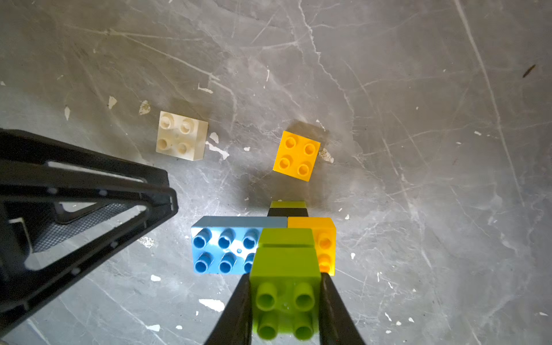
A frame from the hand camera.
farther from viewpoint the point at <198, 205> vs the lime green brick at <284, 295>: the point at <198, 205>
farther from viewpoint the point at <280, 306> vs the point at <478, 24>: the point at <478, 24>
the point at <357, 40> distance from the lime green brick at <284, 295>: 184 mm
